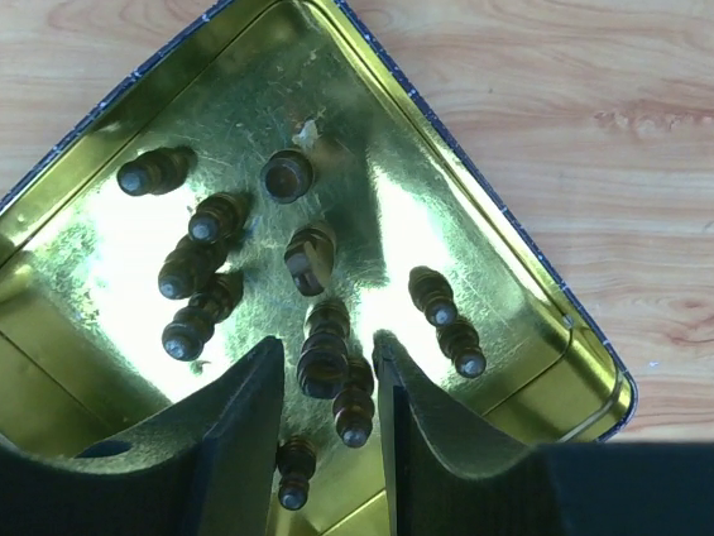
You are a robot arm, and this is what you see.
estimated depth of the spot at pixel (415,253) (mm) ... 206
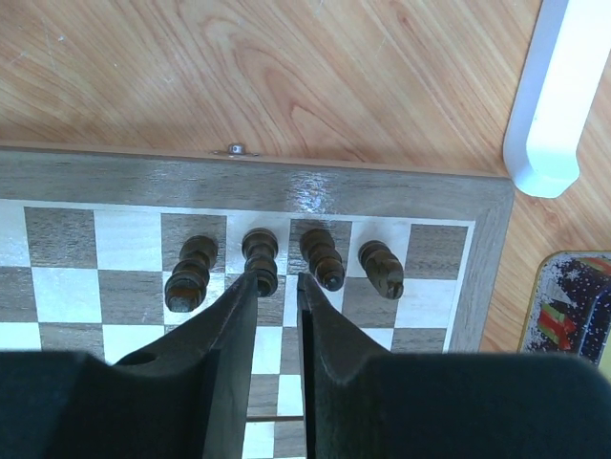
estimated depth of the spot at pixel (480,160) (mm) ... 229
